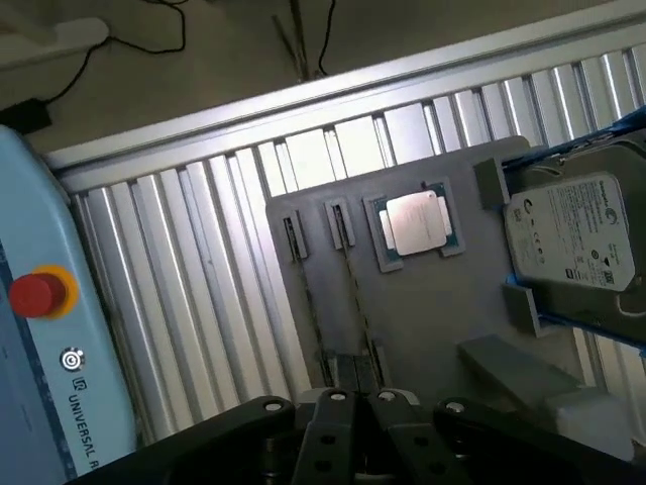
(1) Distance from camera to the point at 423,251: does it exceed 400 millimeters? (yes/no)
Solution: No
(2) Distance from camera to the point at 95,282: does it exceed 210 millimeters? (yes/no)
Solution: Yes
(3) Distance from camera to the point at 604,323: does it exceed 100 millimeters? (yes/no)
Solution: Yes
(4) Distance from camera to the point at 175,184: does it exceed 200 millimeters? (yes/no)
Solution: Yes
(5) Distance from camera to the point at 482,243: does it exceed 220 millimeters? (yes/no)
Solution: Yes
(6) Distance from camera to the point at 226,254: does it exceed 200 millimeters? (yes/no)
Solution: Yes
